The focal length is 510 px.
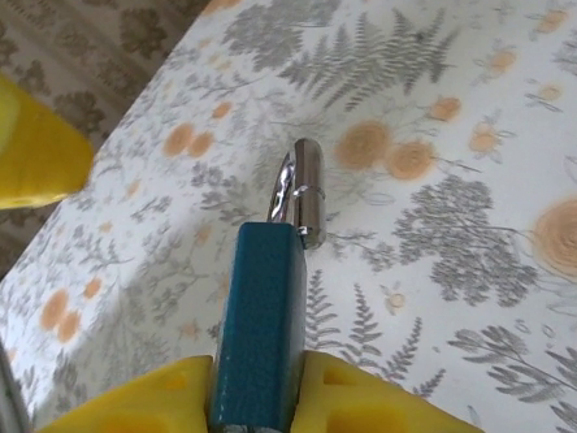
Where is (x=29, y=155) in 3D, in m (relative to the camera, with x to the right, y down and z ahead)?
(-0.081, -0.019, 0.151)

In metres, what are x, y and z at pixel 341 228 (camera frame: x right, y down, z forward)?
(0.032, 0.007, 0.324)

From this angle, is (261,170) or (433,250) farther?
(261,170)

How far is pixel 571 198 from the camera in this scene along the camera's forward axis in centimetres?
25.4

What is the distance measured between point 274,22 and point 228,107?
0.341 feet

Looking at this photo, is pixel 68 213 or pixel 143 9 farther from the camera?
pixel 143 9

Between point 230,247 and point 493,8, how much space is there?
0.797 feet

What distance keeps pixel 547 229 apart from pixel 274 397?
0.731ft

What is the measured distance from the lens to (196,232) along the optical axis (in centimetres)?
40.5

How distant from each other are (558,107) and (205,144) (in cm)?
28.5

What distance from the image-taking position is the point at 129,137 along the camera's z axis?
0.560m

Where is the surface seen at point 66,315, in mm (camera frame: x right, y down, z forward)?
(-204, 91, 455)

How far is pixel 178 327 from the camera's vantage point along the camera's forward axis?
1.194ft

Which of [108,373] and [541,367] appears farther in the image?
[108,373]

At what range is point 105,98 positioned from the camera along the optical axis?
65.7cm

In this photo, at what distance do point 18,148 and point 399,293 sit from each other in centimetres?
20.2

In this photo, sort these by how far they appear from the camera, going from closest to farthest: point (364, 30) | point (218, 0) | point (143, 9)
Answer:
point (364, 30) < point (218, 0) < point (143, 9)

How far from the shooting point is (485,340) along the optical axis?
244mm

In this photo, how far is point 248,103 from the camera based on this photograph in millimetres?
454

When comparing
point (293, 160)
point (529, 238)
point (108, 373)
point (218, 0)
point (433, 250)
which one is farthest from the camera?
point (218, 0)

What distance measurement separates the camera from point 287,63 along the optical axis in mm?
450

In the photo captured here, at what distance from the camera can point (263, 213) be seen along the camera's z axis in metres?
0.370

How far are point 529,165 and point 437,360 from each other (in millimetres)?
112
